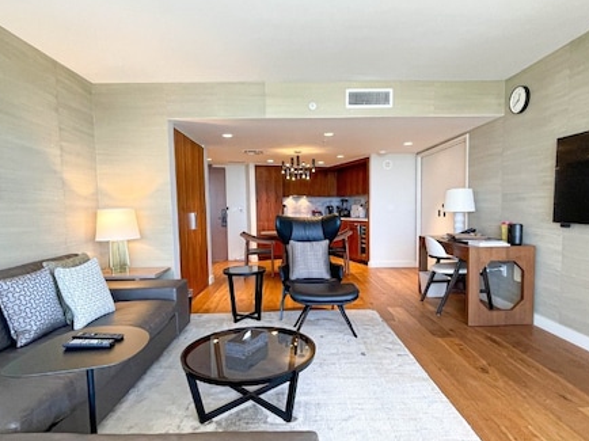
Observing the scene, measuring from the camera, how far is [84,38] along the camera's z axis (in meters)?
2.81

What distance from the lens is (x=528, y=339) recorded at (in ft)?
9.64

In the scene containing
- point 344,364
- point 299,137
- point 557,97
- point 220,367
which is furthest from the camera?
point 299,137

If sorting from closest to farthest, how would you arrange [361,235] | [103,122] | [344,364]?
1. [344,364]
2. [103,122]
3. [361,235]

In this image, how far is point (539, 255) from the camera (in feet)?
10.7

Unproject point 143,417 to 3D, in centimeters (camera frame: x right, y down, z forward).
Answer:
(-84, 110, 193)

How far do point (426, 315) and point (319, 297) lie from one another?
4.51 feet

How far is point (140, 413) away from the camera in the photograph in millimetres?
1974

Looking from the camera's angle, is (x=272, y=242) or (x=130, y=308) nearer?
(x=130, y=308)

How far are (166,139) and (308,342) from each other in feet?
9.19

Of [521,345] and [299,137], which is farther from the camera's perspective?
[299,137]

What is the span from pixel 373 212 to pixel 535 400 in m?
4.69

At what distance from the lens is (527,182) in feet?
11.2

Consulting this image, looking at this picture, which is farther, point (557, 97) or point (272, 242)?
point (272, 242)

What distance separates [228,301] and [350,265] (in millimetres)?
3103

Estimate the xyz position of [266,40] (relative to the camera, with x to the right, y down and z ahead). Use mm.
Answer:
(-214, -1419, 2841)

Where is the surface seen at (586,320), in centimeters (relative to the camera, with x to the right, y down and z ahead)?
(236, 81, 272)

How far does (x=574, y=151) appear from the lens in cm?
282

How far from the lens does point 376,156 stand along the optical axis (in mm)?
6479

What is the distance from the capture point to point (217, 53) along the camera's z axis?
309cm

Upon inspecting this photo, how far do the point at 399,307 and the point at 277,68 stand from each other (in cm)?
287

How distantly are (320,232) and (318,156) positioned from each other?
3005 millimetres

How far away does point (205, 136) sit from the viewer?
4716mm
